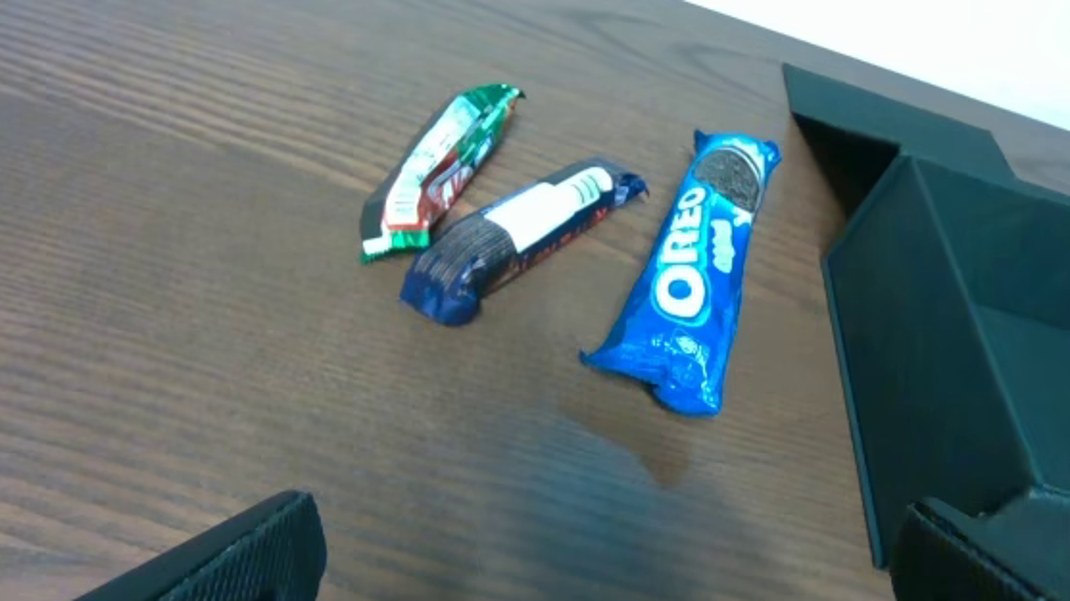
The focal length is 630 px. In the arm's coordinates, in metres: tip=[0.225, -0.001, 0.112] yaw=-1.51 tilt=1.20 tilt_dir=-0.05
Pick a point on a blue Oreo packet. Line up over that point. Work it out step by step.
Blue Oreo packet: at (665, 348)
Where the gripper would land: below the image
Gap right in the image ≈ 0.052 m
Gap up in the image ≈ 0.114 m
Image right, in the arm's axes = (cos(yaw), sin(yaw)) = (cos(-1.51), sin(-1.51)) = (0.061, -0.998)
Image up, in the arm's axes = (-sin(yaw), cos(yaw)) = (0.998, 0.061)
Move = gap right * image right + gap up * image up = 0.052 * (0.061, -0.998) + 0.114 * (0.998, 0.061) = (0.117, -0.045) m
Goal = tip + move = (0.225, -0.001) + (0.117, -0.045) = (0.342, -0.046) m
Length of the move = sqrt(0.117^2 + (-0.045)^2) = 0.125 m
Lined up before the move (within 0.02 m)? 0.125 >= 0.02, so no
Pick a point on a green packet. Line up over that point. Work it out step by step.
Green packet: at (413, 198)
Where the gripper would land: below the image
Gap right in the image ≈ -0.057 m
Gap up in the image ≈ 0.175 m
Image right, in the arm's axes = (cos(yaw), sin(yaw)) = (cos(-1.51), sin(-1.51)) = (0.061, -0.998)
Image up, in the arm's axes = (-sin(yaw), cos(yaw)) = (0.998, 0.061)
Move = gap right * image right + gap up * image up = -0.057 * (0.061, -0.998) + 0.175 * (0.998, 0.061) = (0.171, 0.068) m
Goal = tip + move = (0.225, -0.001) + (0.171, 0.068) = (0.396, 0.067) m
Length of the move = sqrt(0.171^2 + 0.068^2) = 0.184 m
Lined up before the move (within 0.02 m)? 0.184 >= 0.02, so no
